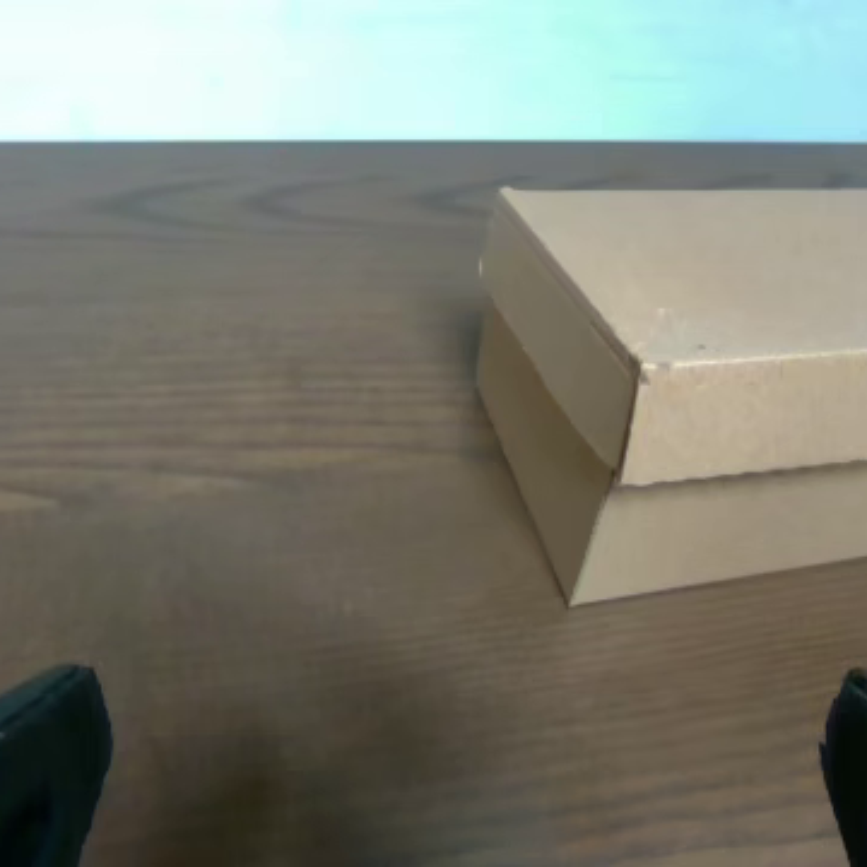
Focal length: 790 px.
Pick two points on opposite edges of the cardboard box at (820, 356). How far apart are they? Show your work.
Real size ≈ 15.7 cm
Opposite edges: (820, 191), (820, 562)
Apparent size = 562 - 191 = 371 px
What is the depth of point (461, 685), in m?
0.261
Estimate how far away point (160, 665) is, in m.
0.255
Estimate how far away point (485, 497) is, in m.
0.325
